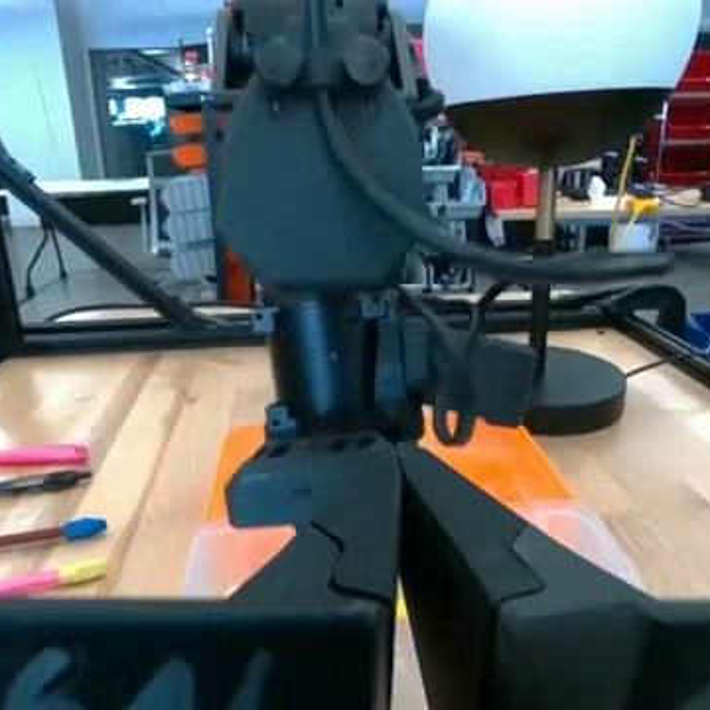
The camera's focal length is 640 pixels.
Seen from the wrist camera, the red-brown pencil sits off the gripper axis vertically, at 18.5 cm down.
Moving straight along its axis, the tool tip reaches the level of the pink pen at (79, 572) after 20.1 cm.
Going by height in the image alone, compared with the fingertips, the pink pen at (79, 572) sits lower.
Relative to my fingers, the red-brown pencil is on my left.
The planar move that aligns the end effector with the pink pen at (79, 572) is 15.4 cm to the left and 18.6 cm down.
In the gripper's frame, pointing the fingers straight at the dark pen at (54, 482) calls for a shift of 21.1 cm to the left and 19.0 cm down.
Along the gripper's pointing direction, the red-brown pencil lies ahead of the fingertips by 24.0 cm.
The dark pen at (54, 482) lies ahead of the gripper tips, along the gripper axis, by 30.3 cm.
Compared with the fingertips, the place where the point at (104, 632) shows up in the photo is lower.
